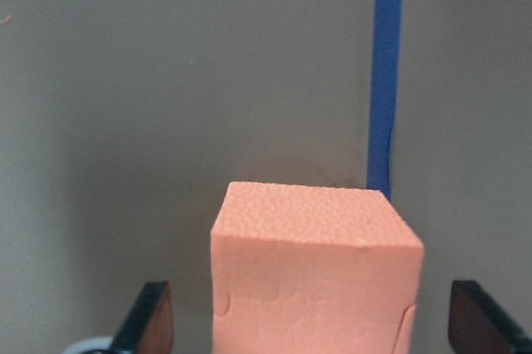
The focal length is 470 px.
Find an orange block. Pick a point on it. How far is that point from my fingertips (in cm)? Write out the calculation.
Where the fingertips would meet: pixel (309, 294), depth ≈ 15.9 cm
Orange block: pixel (317, 266), depth ≈ 12.6 cm
Ahead = object depth - fingertip depth = 12.6 - 15.9 = -3.3 cm
Right of the fingertips ≈ 0.0 cm
Down from the fingertips ≈ -1.5 cm
Straight-line distance = √(ahead² + right² + down²) = √((-3.3)² + 0.0² + (-1.5)²) = 3.6 cm
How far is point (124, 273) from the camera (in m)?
0.20
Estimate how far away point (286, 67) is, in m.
0.17
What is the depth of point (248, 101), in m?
0.18
